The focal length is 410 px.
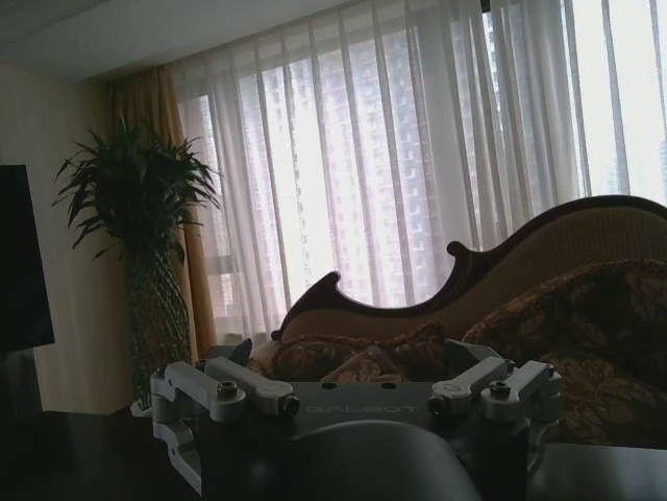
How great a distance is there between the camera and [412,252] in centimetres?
227.2

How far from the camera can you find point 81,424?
679 millimetres

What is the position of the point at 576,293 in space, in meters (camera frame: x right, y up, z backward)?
(0.775, -0.125, -1.265)

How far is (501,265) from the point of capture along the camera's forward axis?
1568mm

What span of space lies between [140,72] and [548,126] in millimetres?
2486

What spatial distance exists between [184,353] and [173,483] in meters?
1.729

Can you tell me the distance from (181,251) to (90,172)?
56.9cm

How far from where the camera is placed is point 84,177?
1.936 metres

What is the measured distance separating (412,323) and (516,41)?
152.9cm

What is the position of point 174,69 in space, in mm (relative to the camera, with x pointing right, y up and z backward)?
(-1012, 1209, -2653)

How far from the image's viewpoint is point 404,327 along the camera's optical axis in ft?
5.425

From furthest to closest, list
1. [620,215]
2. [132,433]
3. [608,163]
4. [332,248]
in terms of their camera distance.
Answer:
[332,248]
[608,163]
[620,215]
[132,433]

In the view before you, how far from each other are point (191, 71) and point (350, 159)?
1.265 meters

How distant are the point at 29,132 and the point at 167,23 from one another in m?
1.025

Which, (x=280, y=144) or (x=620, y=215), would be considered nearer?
(x=620, y=215)

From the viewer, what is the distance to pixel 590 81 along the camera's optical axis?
76.30 inches

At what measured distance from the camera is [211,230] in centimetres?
272.1

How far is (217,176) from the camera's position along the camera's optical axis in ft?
8.765

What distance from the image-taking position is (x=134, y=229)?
1961 millimetres

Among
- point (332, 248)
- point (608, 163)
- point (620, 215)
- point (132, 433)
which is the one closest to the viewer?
point (132, 433)

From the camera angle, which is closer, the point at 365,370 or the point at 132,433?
the point at 132,433

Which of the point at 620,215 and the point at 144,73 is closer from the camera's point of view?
the point at 620,215

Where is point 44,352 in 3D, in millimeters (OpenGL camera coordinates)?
(-1594, -552, -2260)
